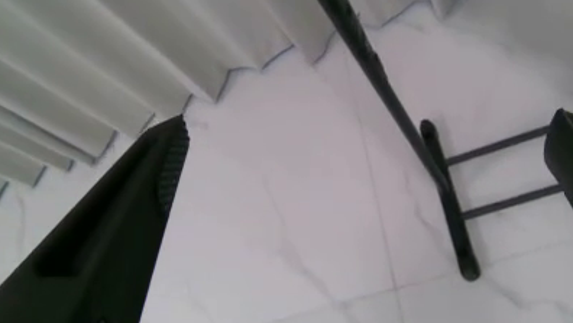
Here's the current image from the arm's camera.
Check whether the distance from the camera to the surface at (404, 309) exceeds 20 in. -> yes
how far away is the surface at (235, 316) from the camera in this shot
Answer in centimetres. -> 122.2 cm
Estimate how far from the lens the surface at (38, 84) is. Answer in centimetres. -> 150.1 cm
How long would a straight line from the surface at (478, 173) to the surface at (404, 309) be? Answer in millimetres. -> 356 mm
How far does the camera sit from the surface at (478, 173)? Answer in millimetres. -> 1067 mm
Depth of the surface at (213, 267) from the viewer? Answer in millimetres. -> 1322 mm
